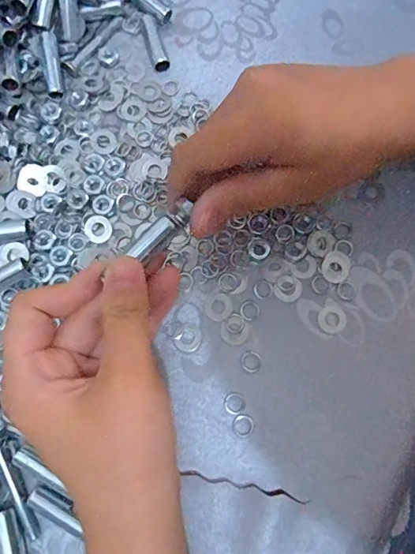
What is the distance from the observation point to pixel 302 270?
266 millimetres

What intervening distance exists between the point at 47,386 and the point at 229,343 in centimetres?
10.9

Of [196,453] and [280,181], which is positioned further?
[196,453]

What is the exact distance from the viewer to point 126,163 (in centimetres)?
28.4

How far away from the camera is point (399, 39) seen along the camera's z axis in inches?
12.02

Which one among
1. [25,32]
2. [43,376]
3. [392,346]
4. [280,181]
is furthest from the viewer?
[25,32]

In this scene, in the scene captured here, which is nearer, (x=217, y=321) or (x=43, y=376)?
(x=43, y=376)

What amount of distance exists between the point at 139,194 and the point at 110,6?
0.454 ft

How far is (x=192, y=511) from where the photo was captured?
0.771 feet

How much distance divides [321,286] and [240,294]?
0.049 meters

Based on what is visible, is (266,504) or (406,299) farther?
(406,299)

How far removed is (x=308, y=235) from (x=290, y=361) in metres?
0.077

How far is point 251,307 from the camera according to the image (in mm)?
261

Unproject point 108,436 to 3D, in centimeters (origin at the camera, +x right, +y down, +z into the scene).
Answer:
(-3.8, 6.1, 16.9)

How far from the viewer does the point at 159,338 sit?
0.259 m

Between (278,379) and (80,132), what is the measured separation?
0.652 feet

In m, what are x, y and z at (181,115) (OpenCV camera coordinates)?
(-0.017, -0.106, 0.291)

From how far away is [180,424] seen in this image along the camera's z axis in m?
0.245

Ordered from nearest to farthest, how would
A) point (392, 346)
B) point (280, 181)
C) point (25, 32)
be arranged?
point (280, 181) < point (392, 346) < point (25, 32)

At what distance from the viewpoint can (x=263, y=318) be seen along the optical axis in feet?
0.853

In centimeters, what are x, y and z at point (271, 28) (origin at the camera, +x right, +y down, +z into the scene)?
(4.5, -17.4, 31.0)

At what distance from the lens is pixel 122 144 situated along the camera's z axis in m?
0.287

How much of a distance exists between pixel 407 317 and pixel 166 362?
143 millimetres
